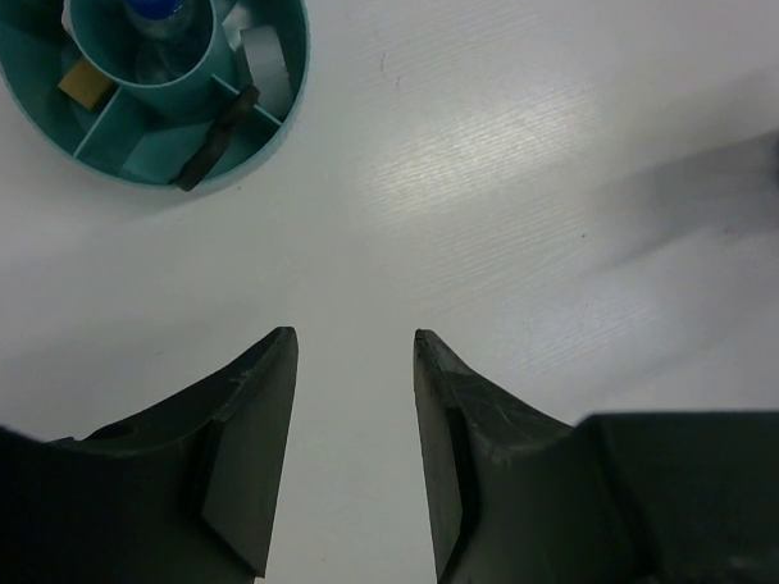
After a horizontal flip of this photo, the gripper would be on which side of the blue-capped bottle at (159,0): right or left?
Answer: Left
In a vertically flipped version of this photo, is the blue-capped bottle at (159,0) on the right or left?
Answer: Left
